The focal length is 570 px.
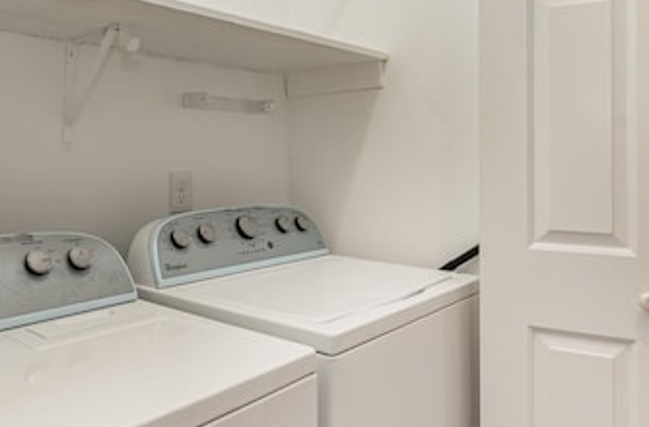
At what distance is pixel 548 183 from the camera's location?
138 centimetres

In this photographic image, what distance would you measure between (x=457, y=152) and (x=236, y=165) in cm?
73

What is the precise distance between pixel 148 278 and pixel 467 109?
40.4 inches

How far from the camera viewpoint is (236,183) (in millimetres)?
1950

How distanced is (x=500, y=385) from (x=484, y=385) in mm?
38

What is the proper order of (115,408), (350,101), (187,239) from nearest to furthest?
1. (115,408)
2. (187,239)
3. (350,101)

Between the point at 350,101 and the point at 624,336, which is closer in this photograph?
the point at 624,336

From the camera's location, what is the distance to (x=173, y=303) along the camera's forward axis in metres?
1.33

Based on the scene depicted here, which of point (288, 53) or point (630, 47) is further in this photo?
point (288, 53)

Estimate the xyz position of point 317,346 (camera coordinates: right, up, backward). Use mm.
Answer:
(-15, -235, -1057)

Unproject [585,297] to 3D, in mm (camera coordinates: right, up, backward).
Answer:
(598, -189, -1370)

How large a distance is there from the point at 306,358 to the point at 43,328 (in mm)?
531

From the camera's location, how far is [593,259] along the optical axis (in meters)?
1.35

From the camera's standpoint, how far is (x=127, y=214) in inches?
64.4

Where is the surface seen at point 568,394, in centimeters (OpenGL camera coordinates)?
(57, -42, -142)

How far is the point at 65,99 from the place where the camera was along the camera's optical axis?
146cm

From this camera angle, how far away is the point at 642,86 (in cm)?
126

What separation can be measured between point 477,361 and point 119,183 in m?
1.11

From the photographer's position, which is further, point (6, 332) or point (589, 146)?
point (589, 146)

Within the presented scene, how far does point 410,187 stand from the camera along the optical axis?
1.84m

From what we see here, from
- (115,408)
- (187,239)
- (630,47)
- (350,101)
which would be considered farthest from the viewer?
(350,101)

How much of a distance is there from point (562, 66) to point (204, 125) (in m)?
1.07

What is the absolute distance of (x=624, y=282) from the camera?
1.33 meters
